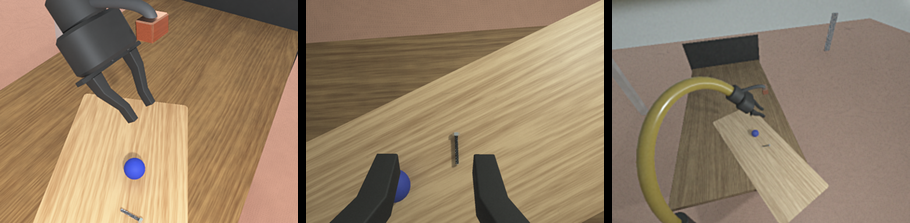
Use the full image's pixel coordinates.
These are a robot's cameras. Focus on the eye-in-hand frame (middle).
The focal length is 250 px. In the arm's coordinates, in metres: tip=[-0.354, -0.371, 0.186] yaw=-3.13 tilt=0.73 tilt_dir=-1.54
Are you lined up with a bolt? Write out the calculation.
Bolt: at (456, 147)
Spot straight below the gripper: (448, 150)
Offset right in the image ≈ 0.011 m
Offset up in the image ≈ 0.005 m
Image right, in the arm's axes = (cos(yaw), sin(yaw)) = (cos(-3.13), sin(-3.13)) = (-1.000, -0.012)
Image up, in the arm's axes = (-sin(yaw), cos(yaw)) = (0.012, -1.000)
Move = offset right × image right + offset up × image up = 0.011 × (-1.000, -0.012) + 0.005 × (0.012, -1.000) = (-0.011, -0.005) m
Goal = tip + move = (-0.354, -0.371) + (-0.011, -0.005) = (-0.365, -0.376) m
Distance to move = √((-0.011)² + (-0.005)²) = 0.012 m
Lined up (within 0.02 m)? 0.012 < 0.02, so yes
